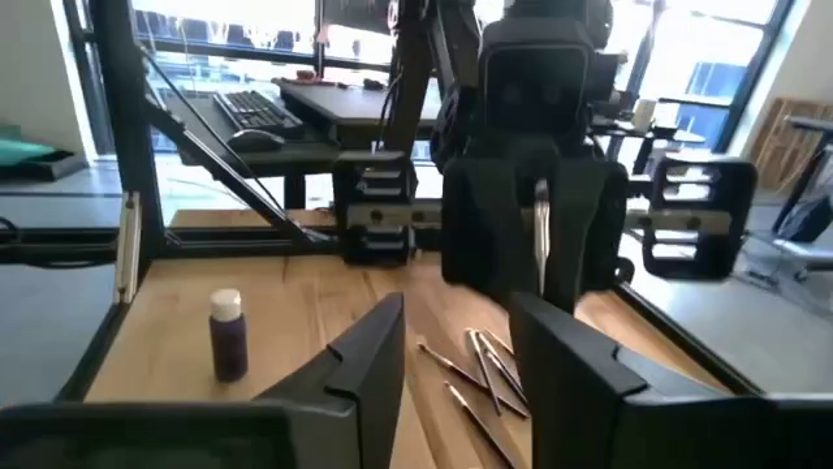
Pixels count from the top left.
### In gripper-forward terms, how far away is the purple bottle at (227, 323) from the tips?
26.0 cm

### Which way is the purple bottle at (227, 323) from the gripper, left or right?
left

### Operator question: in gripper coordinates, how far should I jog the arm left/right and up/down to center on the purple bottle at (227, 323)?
left: 20.6 cm; down: 17.2 cm

